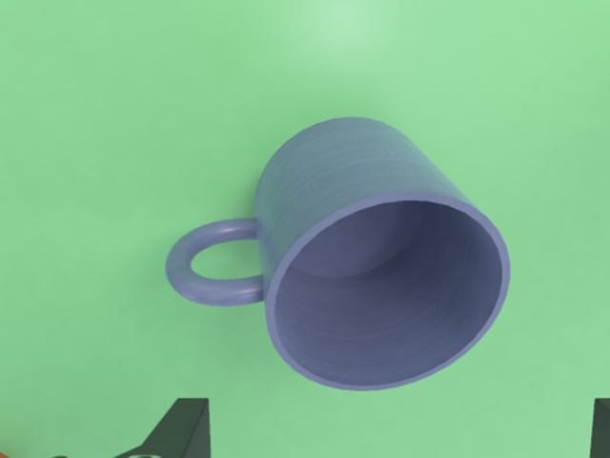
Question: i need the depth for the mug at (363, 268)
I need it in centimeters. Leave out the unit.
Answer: 24.5

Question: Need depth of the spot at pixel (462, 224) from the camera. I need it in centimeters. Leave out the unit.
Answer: 19.0

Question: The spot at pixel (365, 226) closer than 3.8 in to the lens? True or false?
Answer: false

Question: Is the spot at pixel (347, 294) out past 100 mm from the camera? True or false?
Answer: true

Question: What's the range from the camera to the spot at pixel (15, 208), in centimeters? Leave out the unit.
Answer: 20.5

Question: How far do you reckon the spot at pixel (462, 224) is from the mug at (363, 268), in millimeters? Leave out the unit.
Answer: 69

